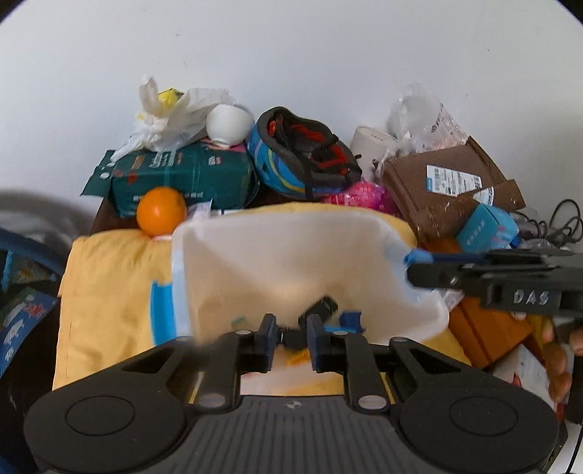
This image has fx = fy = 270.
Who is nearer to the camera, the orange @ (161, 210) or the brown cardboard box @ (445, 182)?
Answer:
The orange
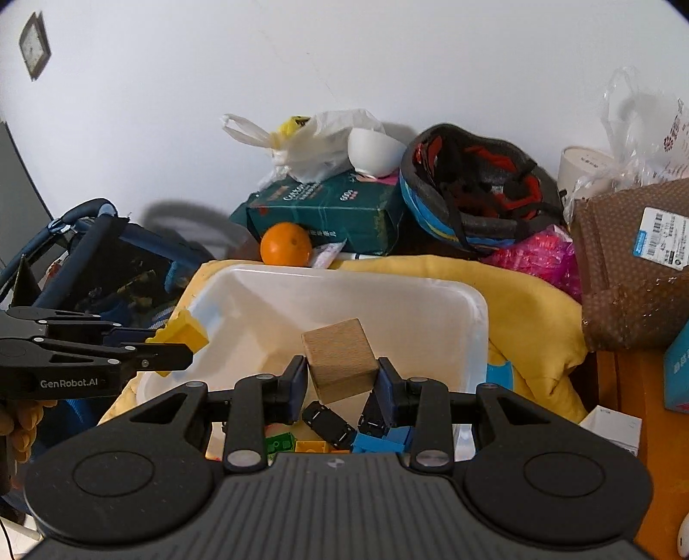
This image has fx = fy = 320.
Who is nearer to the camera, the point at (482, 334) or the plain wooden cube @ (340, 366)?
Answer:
The plain wooden cube @ (340, 366)
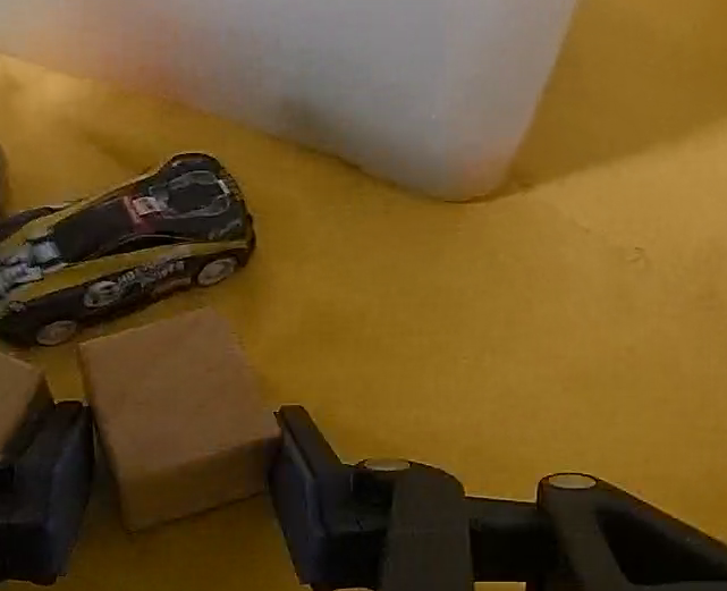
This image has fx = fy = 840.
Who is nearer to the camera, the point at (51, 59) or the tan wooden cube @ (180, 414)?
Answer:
The tan wooden cube @ (180, 414)
